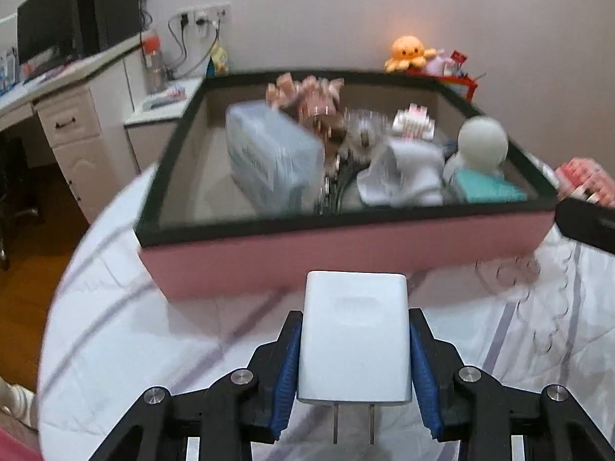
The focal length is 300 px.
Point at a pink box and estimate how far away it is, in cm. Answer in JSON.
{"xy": [205, 244], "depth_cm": 13.2}
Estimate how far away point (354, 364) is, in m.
0.095
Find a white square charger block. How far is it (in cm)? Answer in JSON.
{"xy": [355, 351], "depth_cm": 9.8}
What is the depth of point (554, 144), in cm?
158.8
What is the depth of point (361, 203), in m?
0.230
